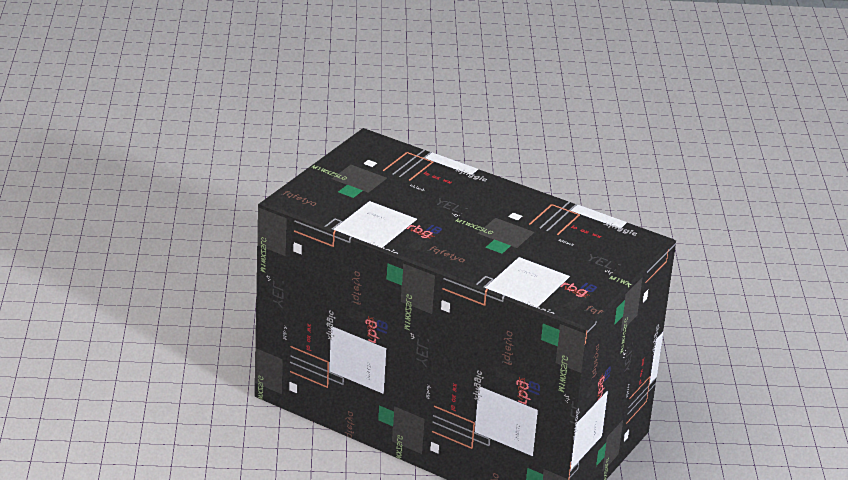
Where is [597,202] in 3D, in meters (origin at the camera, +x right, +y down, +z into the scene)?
(0.072, -0.016, 0.891)

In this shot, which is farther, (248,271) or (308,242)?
(248,271)

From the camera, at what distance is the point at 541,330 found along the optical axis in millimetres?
677

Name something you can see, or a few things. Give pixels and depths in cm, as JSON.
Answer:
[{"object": "box", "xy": [458, 315], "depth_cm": 69.3}]

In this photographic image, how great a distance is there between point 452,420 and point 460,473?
0.83 inches

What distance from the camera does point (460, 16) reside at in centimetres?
102.9

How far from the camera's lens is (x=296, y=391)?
29.51 inches

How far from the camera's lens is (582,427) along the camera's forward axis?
69.4 cm

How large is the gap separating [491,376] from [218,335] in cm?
13.9

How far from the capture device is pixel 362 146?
754mm

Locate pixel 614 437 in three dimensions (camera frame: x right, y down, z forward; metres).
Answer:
(0.065, 0.067, 0.727)

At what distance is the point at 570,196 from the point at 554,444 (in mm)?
216

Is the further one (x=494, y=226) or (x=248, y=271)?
(x=248, y=271)

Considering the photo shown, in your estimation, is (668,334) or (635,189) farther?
(635,189)

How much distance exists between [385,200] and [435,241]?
3.0 cm

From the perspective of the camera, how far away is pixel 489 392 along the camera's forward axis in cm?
70.1

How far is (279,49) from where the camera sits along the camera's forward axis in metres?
0.989

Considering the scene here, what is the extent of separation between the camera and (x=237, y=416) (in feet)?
2.472
